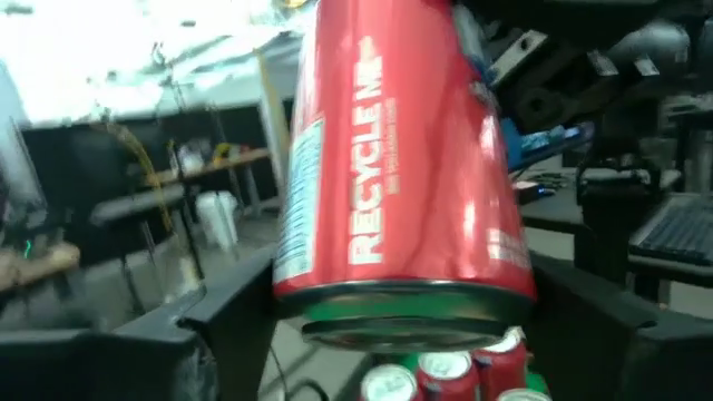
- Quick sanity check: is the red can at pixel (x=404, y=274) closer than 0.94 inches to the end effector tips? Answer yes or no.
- no
